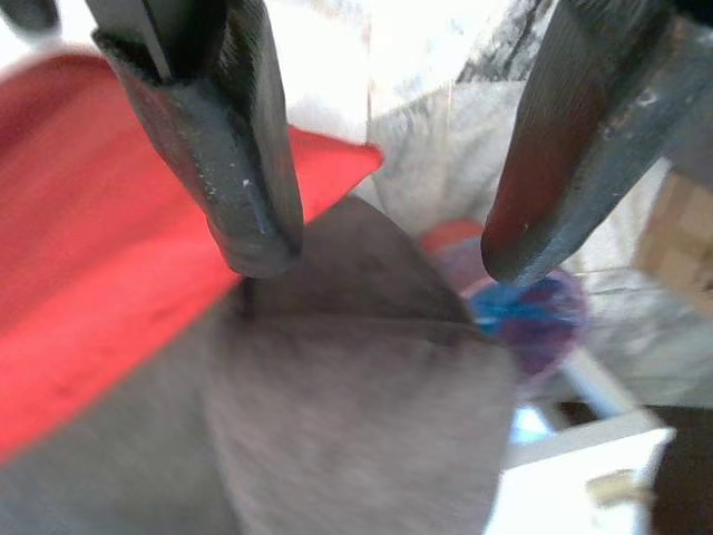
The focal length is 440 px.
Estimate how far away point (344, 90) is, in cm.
70.8
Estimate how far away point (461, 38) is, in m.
0.70
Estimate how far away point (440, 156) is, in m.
0.80
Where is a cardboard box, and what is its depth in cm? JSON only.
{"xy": [674, 253], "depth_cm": 89.3}
